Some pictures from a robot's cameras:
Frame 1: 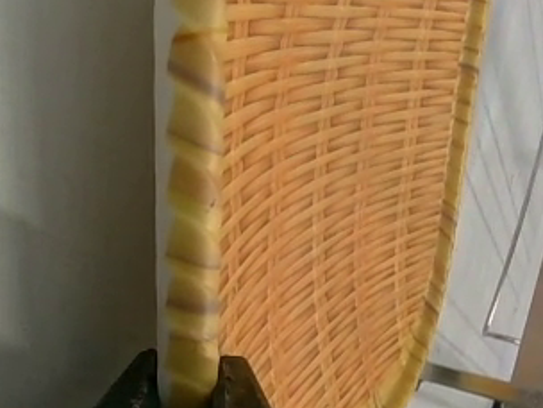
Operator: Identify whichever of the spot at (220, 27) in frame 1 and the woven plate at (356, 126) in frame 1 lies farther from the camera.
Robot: The woven plate at (356, 126) in frame 1
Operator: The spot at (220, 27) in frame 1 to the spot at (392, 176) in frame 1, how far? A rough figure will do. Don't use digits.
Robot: One hundred thirty-eight millimetres
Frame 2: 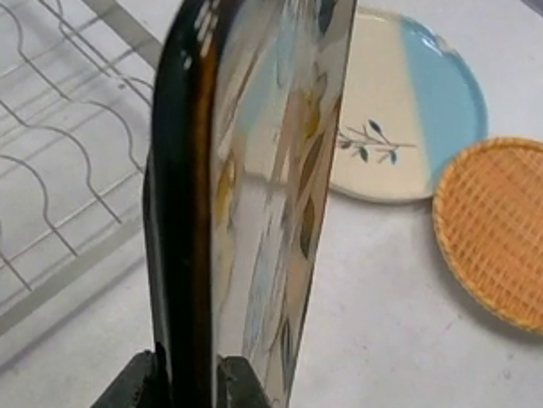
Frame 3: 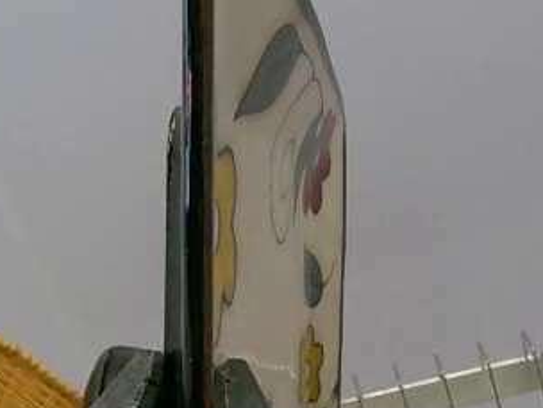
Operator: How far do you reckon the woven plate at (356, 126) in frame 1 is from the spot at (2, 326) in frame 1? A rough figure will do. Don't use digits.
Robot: One hundred twenty-seven millimetres
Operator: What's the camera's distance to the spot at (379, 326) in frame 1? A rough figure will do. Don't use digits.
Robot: Two hundred forty-nine millimetres
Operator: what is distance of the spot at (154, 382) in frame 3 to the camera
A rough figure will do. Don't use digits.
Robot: One hundred nineteen millimetres
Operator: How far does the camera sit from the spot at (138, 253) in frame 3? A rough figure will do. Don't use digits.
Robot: Five hundred seventy-three millimetres
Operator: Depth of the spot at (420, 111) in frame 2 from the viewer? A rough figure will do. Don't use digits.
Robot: Six hundred forty-one millimetres
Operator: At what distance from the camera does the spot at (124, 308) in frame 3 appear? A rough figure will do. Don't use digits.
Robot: Five hundred eighty-nine millimetres
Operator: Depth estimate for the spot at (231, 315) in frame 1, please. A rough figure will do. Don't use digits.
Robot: One hundred fifty-six millimetres
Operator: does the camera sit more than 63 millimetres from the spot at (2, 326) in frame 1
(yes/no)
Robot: Yes
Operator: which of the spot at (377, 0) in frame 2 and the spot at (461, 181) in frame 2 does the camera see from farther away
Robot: The spot at (377, 0) in frame 2
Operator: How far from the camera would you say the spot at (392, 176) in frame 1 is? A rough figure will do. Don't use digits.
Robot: Two hundred forty-one millimetres
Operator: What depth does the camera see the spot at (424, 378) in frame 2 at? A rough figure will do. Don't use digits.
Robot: Five hundred twenty millimetres
